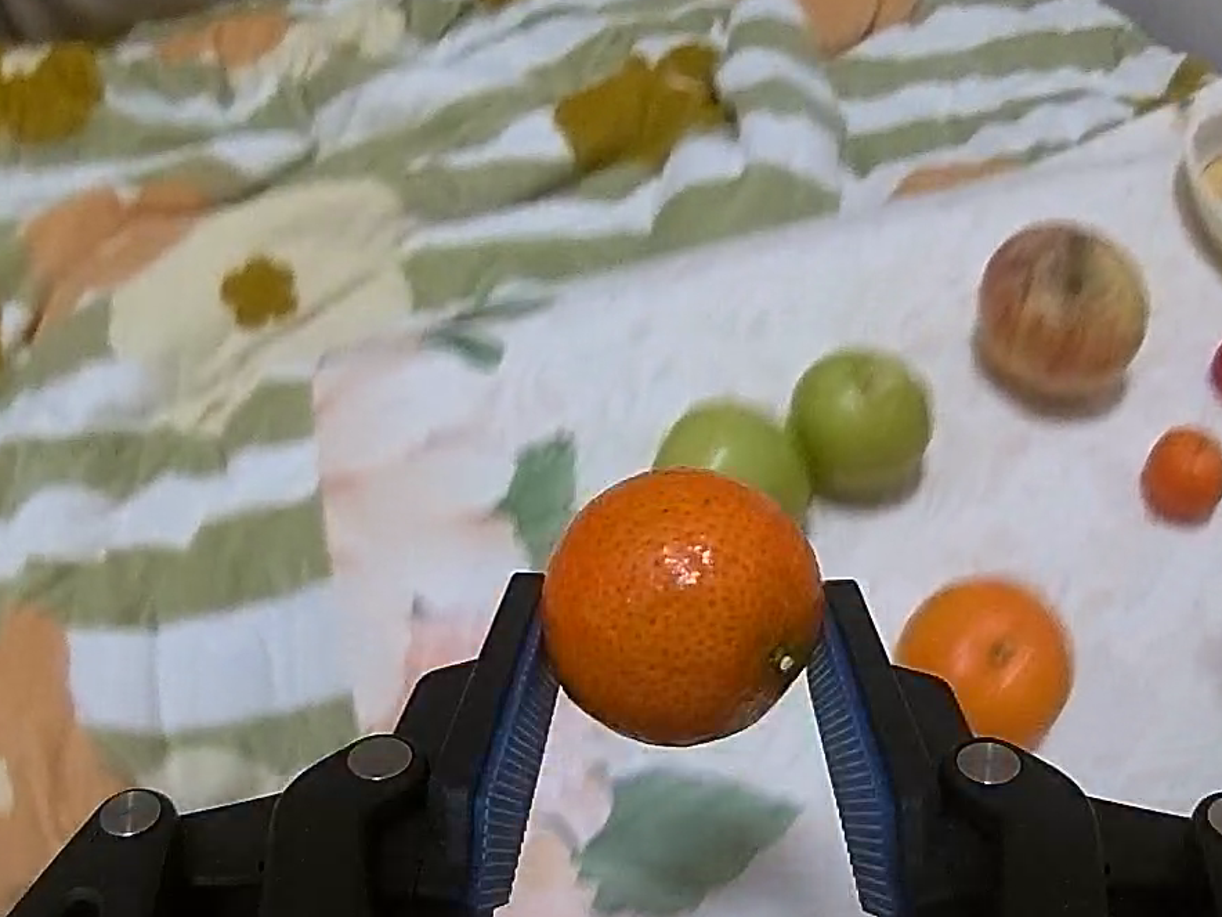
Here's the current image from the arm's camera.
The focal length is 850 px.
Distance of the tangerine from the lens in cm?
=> 9.7 centimetres.
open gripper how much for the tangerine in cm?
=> 3.5 centimetres.
